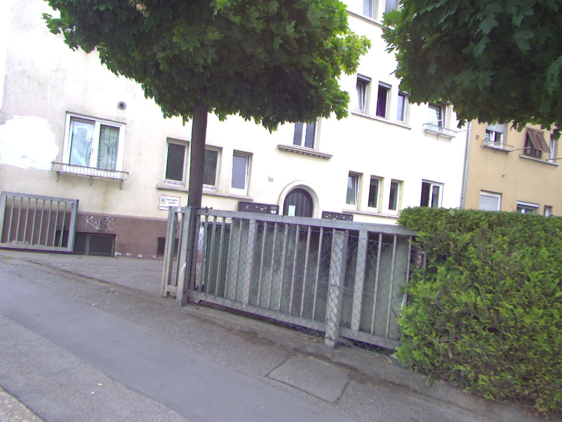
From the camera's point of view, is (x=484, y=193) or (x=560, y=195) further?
(x=560, y=195)

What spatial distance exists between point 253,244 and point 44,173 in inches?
238

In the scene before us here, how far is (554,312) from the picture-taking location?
7.96ft

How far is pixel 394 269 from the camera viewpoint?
10.8 ft

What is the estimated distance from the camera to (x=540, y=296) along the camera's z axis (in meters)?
2.46

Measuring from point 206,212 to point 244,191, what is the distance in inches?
206

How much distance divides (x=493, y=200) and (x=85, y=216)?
14.1m

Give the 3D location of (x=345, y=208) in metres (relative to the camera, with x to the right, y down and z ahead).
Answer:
(2.00, -0.08, 10.81)

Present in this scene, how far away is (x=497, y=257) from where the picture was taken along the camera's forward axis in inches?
104

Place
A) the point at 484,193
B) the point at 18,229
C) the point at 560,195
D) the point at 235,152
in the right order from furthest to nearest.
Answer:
the point at 560,195
the point at 484,193
the point at 235,152
the point at 18,229

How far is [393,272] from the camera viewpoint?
329cm

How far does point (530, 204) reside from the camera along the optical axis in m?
14.4

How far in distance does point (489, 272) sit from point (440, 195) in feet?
35.6

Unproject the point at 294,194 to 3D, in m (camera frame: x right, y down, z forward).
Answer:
(0.42, -0.48, 10.75)

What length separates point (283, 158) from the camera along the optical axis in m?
9.86

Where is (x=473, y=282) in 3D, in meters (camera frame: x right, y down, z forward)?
(1.52, 0.54, 2.74)

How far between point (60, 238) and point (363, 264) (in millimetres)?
7216

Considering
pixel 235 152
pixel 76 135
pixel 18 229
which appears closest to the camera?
pixel 18 229

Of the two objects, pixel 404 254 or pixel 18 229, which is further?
pixel 18 229

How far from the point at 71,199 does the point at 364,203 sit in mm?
8078

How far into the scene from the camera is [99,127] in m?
7.96

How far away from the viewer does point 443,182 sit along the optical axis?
12598mm

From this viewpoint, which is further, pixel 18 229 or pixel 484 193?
pixel 484 193
